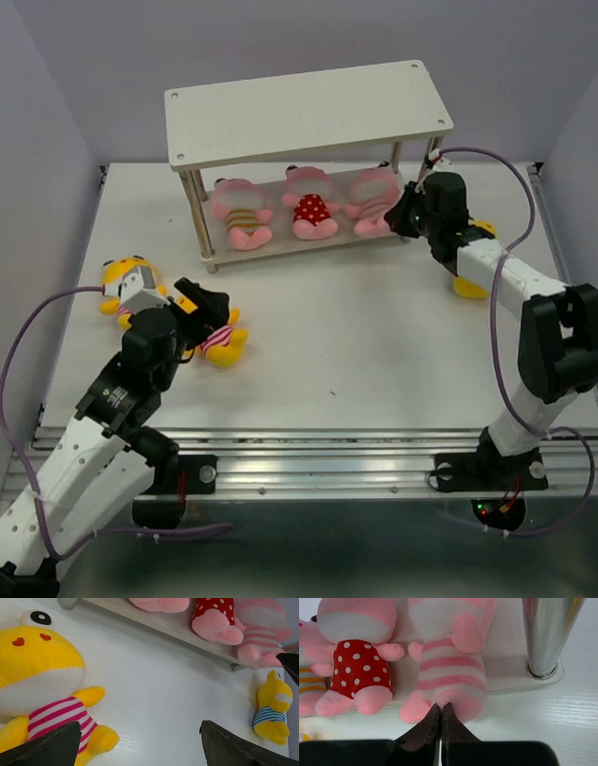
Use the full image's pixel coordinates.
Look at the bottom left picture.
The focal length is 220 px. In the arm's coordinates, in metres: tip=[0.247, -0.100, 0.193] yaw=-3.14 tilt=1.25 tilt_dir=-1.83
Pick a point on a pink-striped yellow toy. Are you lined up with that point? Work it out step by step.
Pink-striped yellow toy: pixel (29, 669)
Where the gripper would land if lowered vertically: (58, 743)
Offset right in the picture: about -0.058 m
Offset up in the picture: about 0.060 m
Picture right, in the arm's axes = (cos(yaw), sin(yaw)) = (cos(-3.14), sin(-3.14)) = (-1.000, -0.002)
Picture up, in the arm's axes = (-sin(yaw), cos(yaw)) = (0.002, -1.000)
Move = offset right * picture right + offset up * picture up = -0.058 * (-1.000, -0.002) + 0.060 * (0.002, -1.000) = (0.058, -0.060) m
New position = tip + move = (0.247, -0.100) + (0.058, -0.060) = (0.305, -0.160) m
Distance to move = sqrt(0.058^2 + (-0.060)^2) = 0.083 m
Lined up (within 0.02 m)? 0.083 >= 0.02, so no
